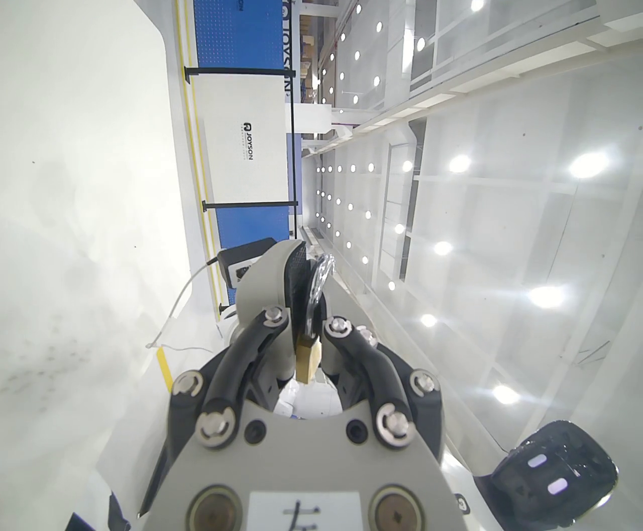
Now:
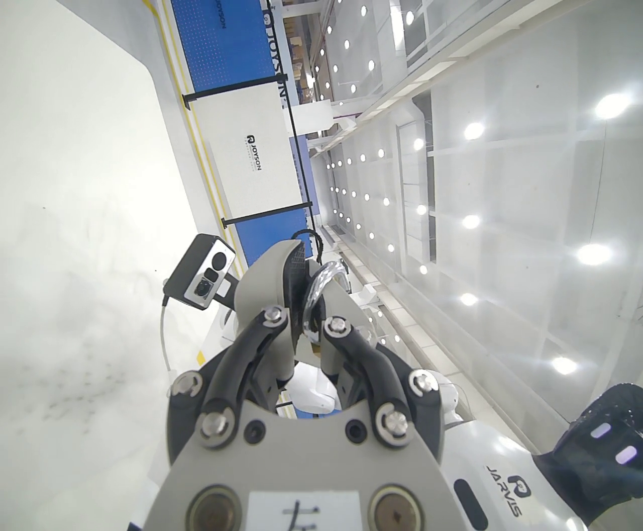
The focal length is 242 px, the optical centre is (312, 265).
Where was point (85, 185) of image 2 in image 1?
[79, 145]
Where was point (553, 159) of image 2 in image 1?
[525, 204]
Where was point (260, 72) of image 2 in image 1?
[269, 62]
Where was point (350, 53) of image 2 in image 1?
[358, 65]
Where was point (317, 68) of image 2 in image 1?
[324, 71]
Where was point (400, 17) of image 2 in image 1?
[412, 42]
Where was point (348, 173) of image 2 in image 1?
[337, 180]
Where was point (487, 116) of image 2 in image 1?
[474, 153]
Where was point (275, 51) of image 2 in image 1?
[287, 45]
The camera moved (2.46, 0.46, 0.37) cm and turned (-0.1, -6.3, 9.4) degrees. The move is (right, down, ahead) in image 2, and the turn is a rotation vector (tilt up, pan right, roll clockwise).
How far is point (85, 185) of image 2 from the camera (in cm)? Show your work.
Same point in image 1: (79, 145)
Lens distortion: too large to triangulate
Estimated depth ≈ 28.0 cm
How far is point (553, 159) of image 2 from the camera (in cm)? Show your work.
Same point in image 1: (525, 204)
Lens distortion: too large to triangulate
Estimated depth ≈ 289.9 cm
